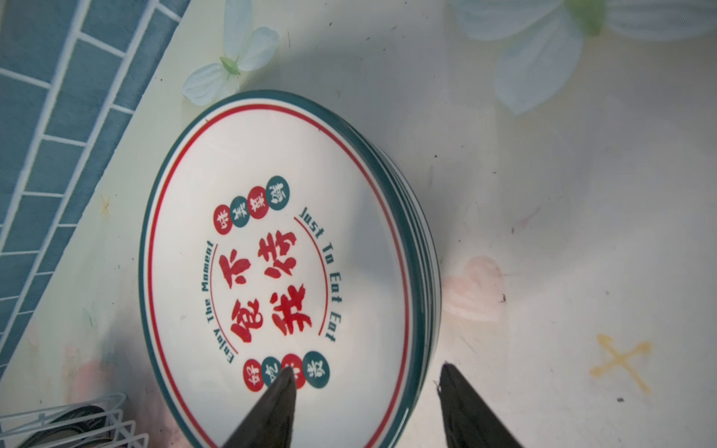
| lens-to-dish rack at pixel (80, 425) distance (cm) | 26.9 |
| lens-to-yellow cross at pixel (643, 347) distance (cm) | 11.1 |
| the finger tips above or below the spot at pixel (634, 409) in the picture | above |
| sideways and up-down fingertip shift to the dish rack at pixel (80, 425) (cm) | 30.3 left and 20.4 down |
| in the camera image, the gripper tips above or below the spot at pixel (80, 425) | above |
